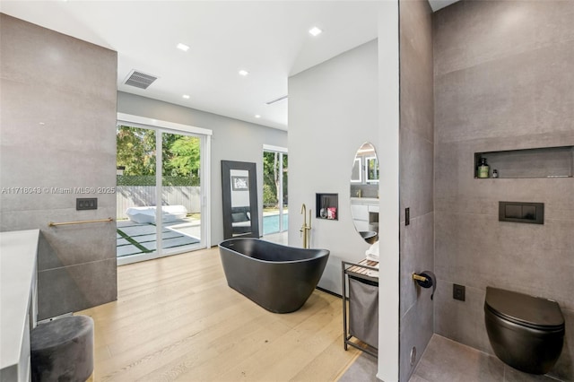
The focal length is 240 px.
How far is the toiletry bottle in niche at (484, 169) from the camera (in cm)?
196.6
